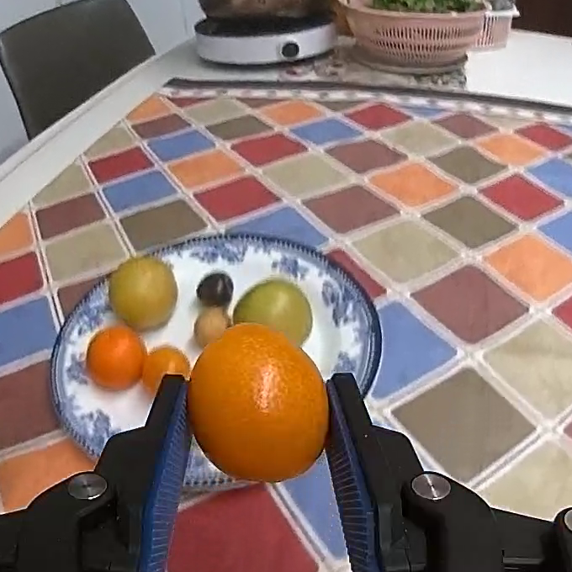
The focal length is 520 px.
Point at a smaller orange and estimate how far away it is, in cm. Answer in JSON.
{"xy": [115, 355], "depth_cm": 30.4}
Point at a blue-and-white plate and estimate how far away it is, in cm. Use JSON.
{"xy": [344, 336], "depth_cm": 32.5}
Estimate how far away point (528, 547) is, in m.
0.063
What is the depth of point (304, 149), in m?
0.564
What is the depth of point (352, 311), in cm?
34.0
